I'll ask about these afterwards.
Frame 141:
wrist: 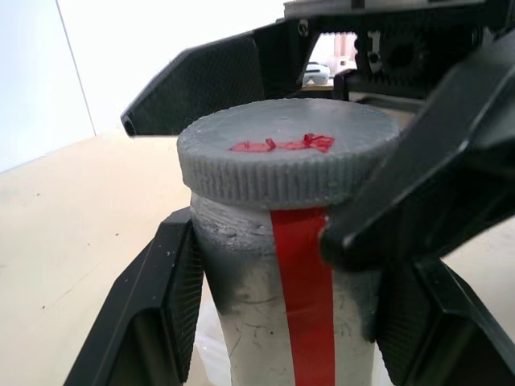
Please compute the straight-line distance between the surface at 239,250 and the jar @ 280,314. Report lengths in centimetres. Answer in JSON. {"estimate_cm": 1.7}
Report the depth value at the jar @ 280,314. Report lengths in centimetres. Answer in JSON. {"estimate_cm": 6.7}
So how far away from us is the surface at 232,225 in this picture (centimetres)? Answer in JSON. {"estimate_cm": 6.3}
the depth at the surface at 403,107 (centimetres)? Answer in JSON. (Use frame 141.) {"estimate_cm": 10.6}
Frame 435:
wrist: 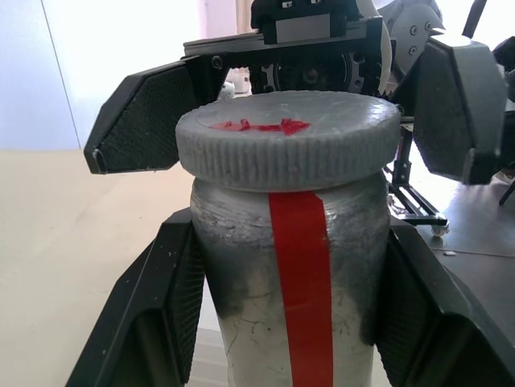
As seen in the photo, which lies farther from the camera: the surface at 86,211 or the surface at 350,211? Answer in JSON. {"estimate": "surface at 86,211"}
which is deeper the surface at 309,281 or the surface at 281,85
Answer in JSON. {"estimate": "surface at 281,85"}
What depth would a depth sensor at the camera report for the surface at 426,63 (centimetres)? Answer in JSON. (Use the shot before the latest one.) {"estimate_cm": 9.6}
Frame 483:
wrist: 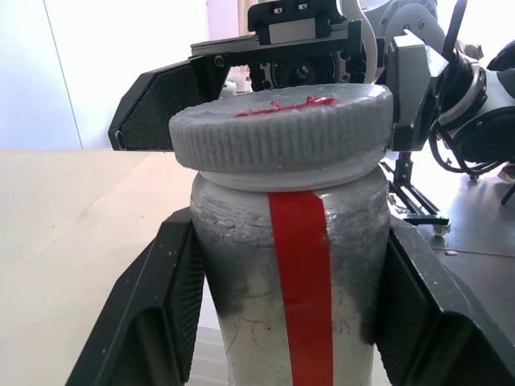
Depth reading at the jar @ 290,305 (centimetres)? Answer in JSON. {"estimate_cm": 6.8}
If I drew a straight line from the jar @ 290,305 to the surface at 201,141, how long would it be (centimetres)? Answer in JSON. {"estimate_cm": 3.9}
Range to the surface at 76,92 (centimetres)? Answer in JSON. {"estimate_cm": 88.0}
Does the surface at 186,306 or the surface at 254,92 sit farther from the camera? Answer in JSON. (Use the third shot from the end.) {"estimate": "surface at 254,92"}
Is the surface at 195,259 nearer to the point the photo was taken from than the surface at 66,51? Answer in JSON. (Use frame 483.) {"estimate": true}
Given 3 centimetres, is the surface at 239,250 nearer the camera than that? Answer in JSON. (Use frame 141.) {"estimate": false}
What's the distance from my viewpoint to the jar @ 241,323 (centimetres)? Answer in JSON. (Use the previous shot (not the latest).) {"estimate_cm": 7.4}
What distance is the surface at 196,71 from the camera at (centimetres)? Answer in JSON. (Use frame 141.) {"estimate_cm": 9.1}
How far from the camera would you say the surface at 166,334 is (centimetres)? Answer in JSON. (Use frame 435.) {"estimate_cm": 6.0}
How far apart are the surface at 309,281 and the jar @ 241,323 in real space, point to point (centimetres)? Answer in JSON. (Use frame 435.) {"estimate_cm": 2.2}
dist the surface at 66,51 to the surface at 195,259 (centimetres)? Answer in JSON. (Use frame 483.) {"estimate_cm": 100.0}
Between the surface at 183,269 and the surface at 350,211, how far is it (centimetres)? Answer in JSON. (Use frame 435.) {"estimate_cm": 3.6}
